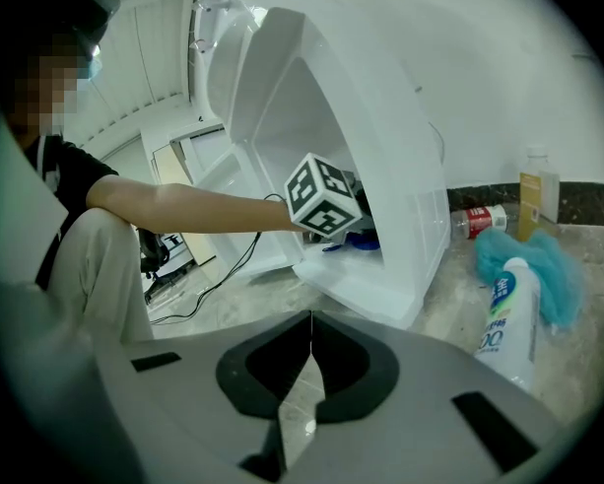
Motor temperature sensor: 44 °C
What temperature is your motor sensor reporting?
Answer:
44 °C
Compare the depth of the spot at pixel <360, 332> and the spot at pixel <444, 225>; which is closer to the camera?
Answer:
The nearer one is the spot at pixel <360, 332>.
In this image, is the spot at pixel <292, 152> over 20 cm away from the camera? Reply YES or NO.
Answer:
YES
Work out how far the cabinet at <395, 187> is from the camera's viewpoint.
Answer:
That's 11.8 cm.
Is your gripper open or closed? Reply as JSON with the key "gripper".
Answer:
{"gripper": "closed"}
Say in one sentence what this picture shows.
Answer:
A wide-angle view over a gripper shows a person reaching into an open white compartment, with bottles and a blue-green crumpled item on the floor nearby.
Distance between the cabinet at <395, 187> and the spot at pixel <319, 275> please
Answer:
Roughly 22.8 cm.
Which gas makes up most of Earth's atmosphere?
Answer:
Nitrogen
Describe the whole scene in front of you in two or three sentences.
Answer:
A person in a dark top and light trousers is reaching an arm into an open white compartment, and a cube with black-and-white square markers is by their hand. On the right, several bottles and a crumpled blue-green piece of material lie or stand on a grey floor near a white wall. The gripper's black jaws are at the bottom of the view.
